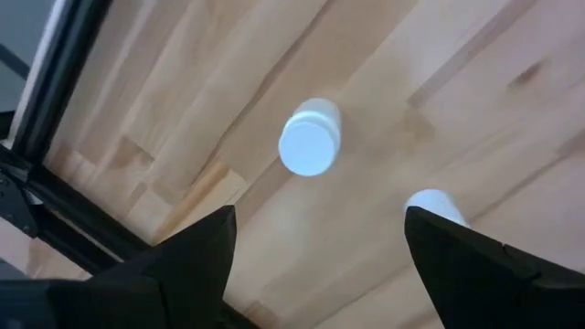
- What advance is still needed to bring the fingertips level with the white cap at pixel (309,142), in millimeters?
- 79 millimeters
